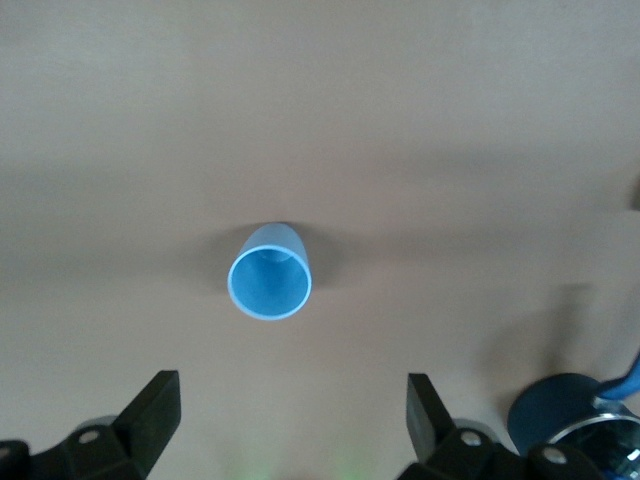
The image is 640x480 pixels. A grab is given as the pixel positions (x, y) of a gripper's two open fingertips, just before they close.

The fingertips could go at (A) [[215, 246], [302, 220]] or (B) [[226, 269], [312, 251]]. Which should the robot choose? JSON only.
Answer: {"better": "B", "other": "slips"}

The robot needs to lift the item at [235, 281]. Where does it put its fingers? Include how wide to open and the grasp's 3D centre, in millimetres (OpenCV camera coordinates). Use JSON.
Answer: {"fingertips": [[227, 263], [315, 277]], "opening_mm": 90, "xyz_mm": [-51, 29, 393]}

